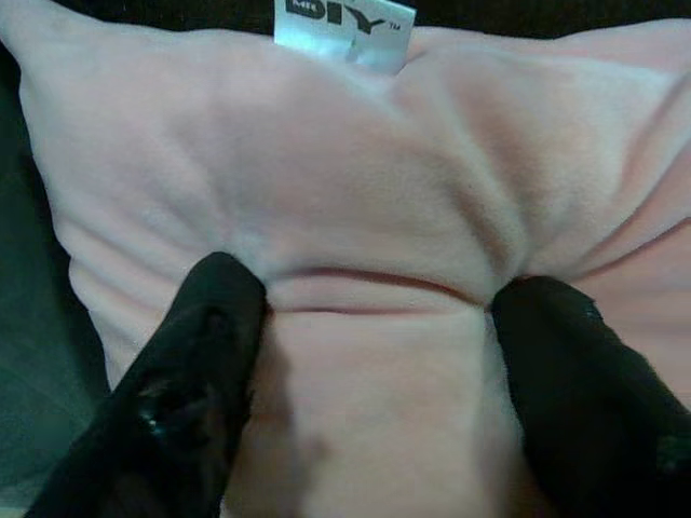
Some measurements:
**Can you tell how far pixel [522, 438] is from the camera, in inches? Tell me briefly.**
Pixel [522, 438] appears at a camera distance of 3.2 inches.

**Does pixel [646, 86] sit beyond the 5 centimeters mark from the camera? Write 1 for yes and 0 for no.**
1

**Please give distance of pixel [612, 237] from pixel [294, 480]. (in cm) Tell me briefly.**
The distance of pixel [612, 237] from pixel [294, 480] is about 7.8 centimeters.

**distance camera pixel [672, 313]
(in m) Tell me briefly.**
From where the picture was taken, pixel [672, 313] is about 0.096 meters away.

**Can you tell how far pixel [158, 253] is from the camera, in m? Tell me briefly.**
The distance from the camera to pixel [158, 253] is 0.100 meters.

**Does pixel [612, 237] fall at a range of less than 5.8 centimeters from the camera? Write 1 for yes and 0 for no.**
0

